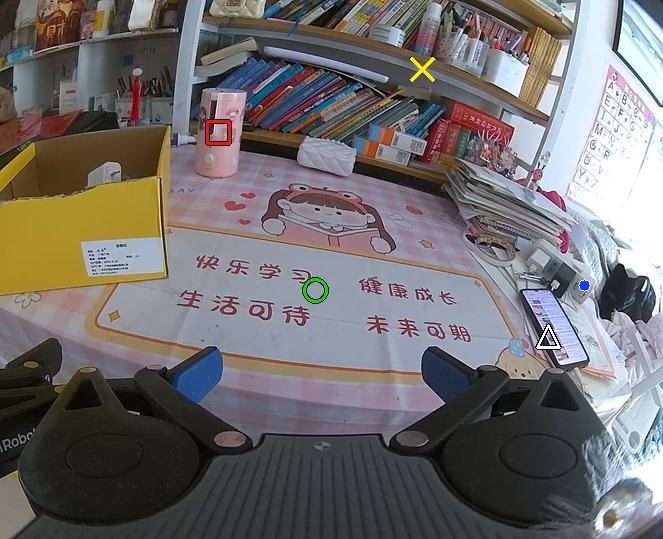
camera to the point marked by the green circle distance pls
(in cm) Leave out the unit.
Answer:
35
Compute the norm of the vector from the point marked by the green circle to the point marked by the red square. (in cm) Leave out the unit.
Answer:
34
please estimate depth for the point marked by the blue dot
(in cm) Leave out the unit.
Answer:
44
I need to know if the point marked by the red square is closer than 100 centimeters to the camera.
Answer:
yes
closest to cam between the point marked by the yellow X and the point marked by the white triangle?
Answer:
point marked by the white triangle
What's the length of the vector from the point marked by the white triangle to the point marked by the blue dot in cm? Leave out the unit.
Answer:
22
